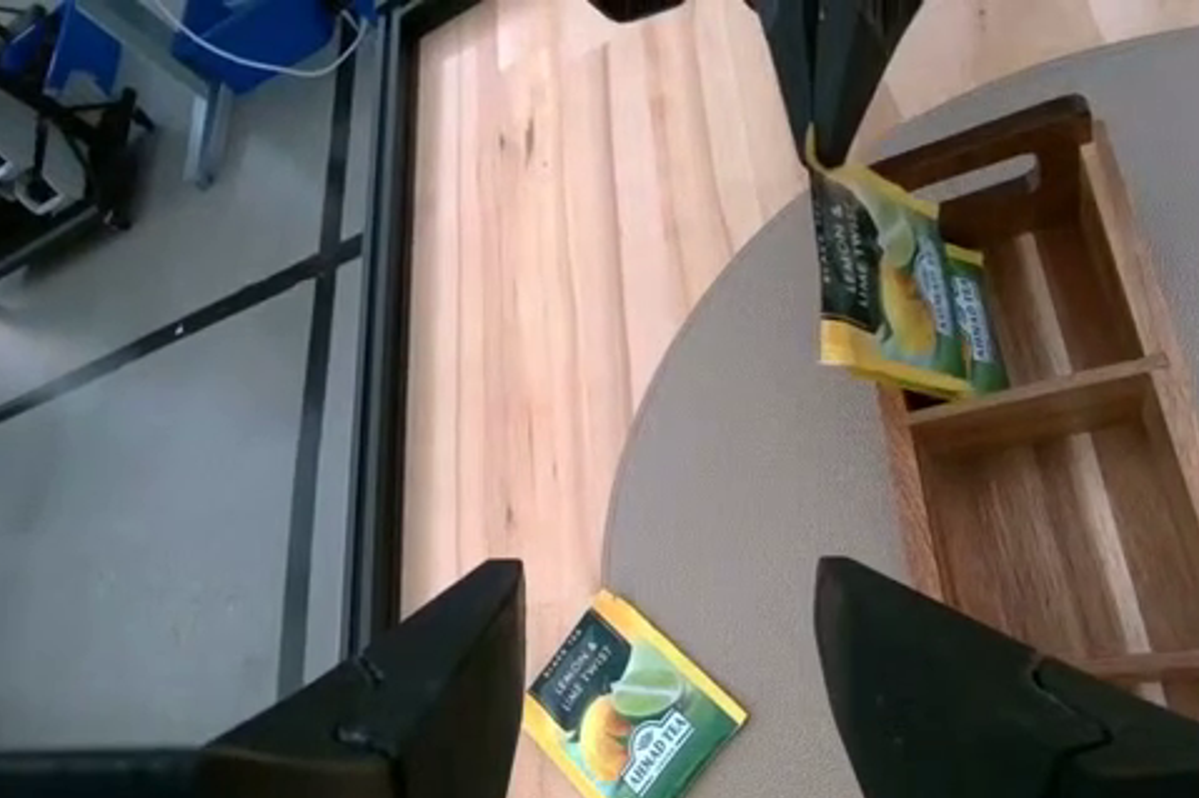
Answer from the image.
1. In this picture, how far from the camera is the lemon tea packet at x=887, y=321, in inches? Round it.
around 9 inches
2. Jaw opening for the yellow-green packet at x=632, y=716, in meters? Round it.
around 0.07 meters
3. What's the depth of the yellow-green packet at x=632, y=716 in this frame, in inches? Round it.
around 12 inches
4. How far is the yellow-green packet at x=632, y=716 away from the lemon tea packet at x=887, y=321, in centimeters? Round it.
around 17 centimeters
